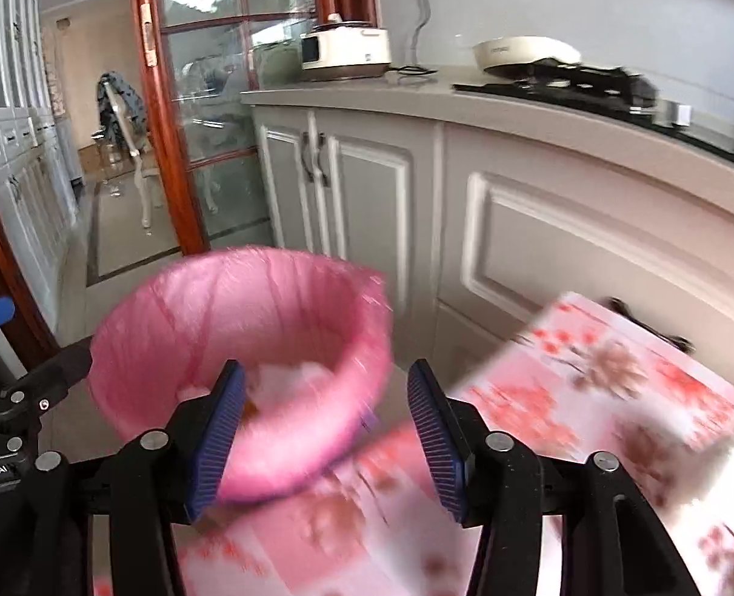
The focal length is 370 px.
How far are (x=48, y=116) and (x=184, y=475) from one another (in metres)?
3.447

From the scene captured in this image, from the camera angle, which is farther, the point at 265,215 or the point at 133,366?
the point at 265,215

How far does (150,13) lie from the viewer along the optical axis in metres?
0.762

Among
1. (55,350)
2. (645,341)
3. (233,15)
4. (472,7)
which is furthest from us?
(55,350)

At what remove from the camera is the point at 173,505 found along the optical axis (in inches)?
2.48

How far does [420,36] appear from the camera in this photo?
105.7 cm

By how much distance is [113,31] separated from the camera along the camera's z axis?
320.0 centimetres

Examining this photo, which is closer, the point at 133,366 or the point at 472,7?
the point at 133,366

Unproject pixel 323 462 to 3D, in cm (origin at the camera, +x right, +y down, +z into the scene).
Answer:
(-2.9, 12.1, 25.4)

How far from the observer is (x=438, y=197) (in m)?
0.587

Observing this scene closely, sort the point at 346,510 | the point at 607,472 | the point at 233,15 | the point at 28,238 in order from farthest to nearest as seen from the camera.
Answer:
the point at 28,238 > the point at 233,15 > the point at 346,510 > the point at 607,472

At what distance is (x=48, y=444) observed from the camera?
82.4 centimetres

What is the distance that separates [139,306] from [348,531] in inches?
10.71

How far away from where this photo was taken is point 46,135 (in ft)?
5.885

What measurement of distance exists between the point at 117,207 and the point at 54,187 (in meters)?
0.781

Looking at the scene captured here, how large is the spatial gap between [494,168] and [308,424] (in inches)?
16.39

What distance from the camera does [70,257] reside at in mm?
1930

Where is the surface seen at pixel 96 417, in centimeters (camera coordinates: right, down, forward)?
(-87.2, 41.3, 95.1)

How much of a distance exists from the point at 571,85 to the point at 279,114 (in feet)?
2.394

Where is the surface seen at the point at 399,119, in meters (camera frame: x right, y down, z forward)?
(0.060, -0.294, 0.570)

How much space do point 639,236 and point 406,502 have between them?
36.7cm

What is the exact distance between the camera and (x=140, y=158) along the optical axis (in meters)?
1.972

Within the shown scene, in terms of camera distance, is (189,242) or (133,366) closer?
(133,366)
